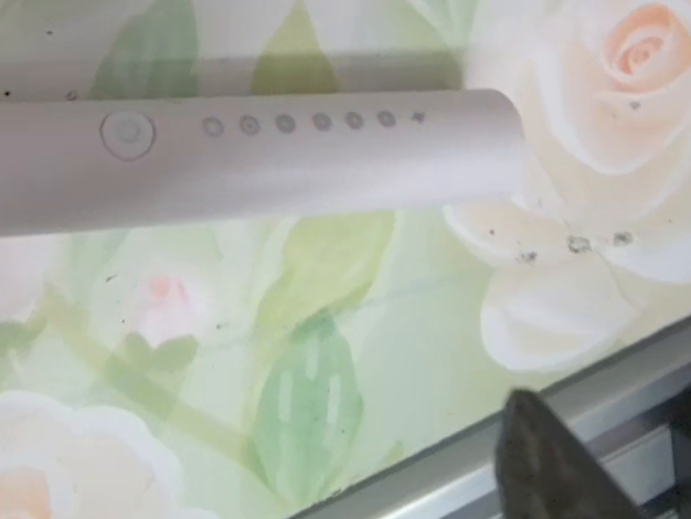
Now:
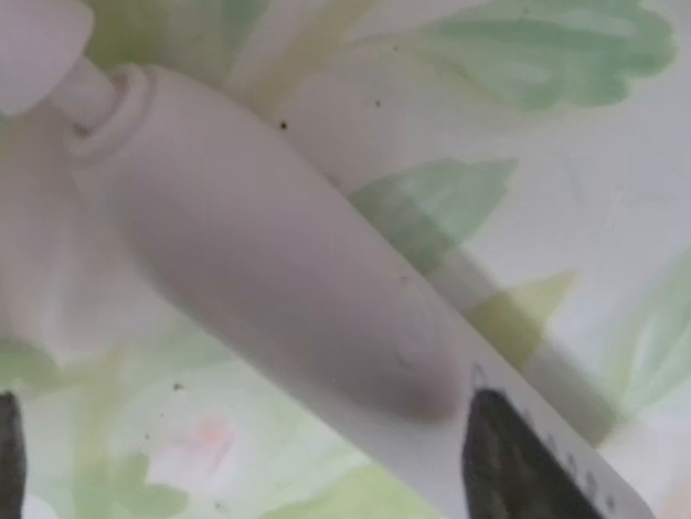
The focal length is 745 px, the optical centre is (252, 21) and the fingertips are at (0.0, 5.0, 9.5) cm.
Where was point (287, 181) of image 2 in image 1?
out of view
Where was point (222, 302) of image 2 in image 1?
[21, 218]
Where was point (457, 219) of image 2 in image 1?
[177, 45]
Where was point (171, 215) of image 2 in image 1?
out of view
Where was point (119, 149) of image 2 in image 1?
out of view
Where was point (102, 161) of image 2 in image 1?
out of view
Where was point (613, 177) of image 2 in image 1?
out of view
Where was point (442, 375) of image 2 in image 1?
[169, 149]
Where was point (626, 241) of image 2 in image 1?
out of view
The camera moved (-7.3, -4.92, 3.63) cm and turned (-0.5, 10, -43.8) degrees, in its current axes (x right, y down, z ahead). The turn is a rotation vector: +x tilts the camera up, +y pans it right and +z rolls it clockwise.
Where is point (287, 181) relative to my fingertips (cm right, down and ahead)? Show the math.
Same point in image 1: out of view, so can't triangulate
Depth ≈ 9.0 cm
Right of the camera = (x − centre x) × depth ÷ focal length = (287 − 252) × 9.0 ÷ 745 = 0.4 cm
Down from the camera = (y − centre y) × depth ÷ focal length = (181 − 21) × 9.0 ÷ 745 = 1.9 cm
From the fingertips = (right, down, depth) − fingertips = (0.4, 1.9, 9.0) − (0.0, 5.0, 9.5) = (0.4, -3.1, -0.5) cm
Between the fingers? no
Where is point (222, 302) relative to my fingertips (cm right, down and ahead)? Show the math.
Same point in image 1: (21, 218)
Lens distortion: small
Corrected for the turn = (21, 218) rotated by (0.5, -10, 43.8) degrees = (-198, -55)
Parallax in x = -198 − 222 = -420 px
Pixels from centre = -198 − 252 = -450 px
Depth = (focal length × move right − pixels from centre × move ahead) ÷ parallax = (745 × (-7.3) − (-450) × 3.63) ÷ (-420) = (-5438.5 − (-1633.5)) ÷ (-420) = -3805 ÷ (-420) = 9.1 cm
Right of the camera ≈ -0.4 cm
Down from the camera ≈ 3.2 cm
From the fingertips = (right, down, depth) − fingertips = (-0.4, 3.2, 9.1) − (0.0, 5.0, 9.5) = (-0.4, -1.8, -0.4) cm
Between the fingers? no
